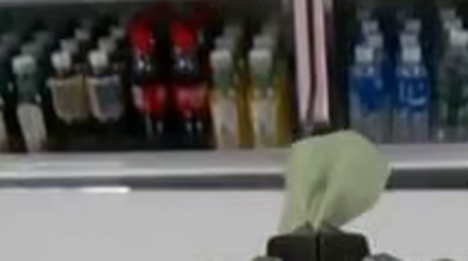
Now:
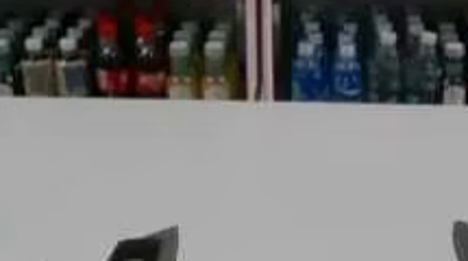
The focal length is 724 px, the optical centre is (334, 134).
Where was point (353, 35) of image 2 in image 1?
[418, 36]
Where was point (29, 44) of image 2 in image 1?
[57, 60]
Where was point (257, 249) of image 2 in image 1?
out of view
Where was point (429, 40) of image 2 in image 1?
out of view
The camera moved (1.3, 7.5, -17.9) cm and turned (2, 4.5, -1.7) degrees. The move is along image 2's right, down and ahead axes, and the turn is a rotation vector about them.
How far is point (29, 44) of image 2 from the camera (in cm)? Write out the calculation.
Match in image 1: (57, 60)
Lens distortion: small
Corrected for the turn = (57, 60) rotated by (-2, -4.5, 1.7) degrees = (-7, 74)
Disparity in x = -7 − 29 = -36 px
Pixels from centre = -7 − 334 = -341 px
Depth = (focal length × move right − pixels from centre × move ahead) / disparity = (724 × 1.3 − (-341) × (-17.9)) / (-36) = (941.2 − 6103.9) / (-36) = -5162.7 / (-36) = 143.4 cm
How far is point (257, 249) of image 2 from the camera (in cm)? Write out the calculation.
Match in image 1: out of view, so can't triangulate
Depth ≈ 41.1 cm
